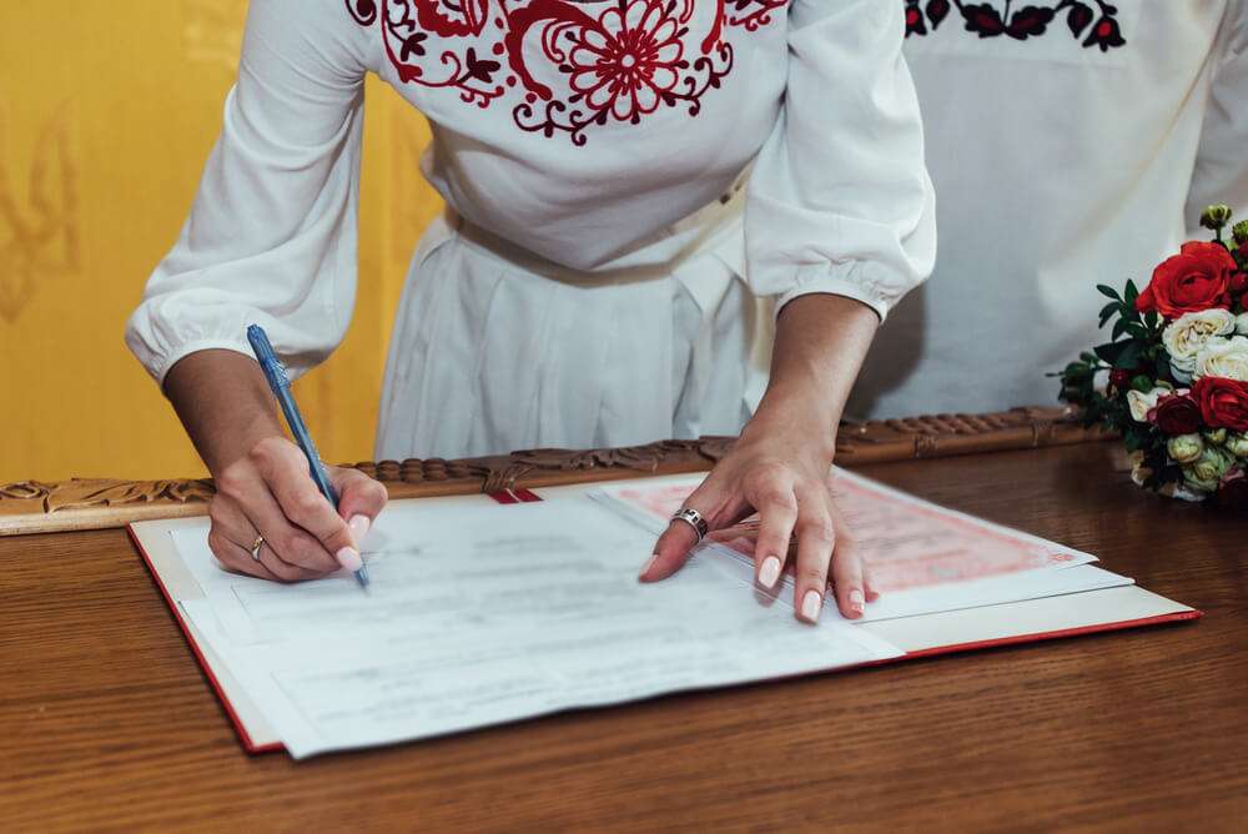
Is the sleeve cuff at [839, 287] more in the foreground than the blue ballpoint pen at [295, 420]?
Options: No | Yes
No
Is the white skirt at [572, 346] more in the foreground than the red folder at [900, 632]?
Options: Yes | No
No
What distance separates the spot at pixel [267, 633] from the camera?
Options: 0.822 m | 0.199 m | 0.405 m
0.822 m
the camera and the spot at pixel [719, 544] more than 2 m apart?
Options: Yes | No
No
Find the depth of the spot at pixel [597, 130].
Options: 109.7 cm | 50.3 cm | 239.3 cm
109.7 cm
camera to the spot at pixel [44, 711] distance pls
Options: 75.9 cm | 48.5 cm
75.9 cm
